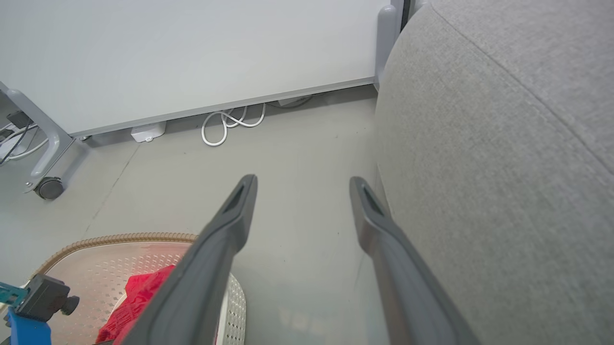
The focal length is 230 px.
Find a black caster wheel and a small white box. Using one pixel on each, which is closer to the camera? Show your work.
Black caster wheel: pixel (48, 187), depth: about 60.6 cm
Small white box: pixel (147, 132), depth: about 71.2 cm
Depths: 60.6 < 71.2
Closer: black caster wheel
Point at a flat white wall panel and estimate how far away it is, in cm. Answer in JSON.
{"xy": [192, 57], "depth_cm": 54.7}
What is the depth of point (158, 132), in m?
0.722
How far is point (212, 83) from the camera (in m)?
0.598
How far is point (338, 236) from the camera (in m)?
0.438
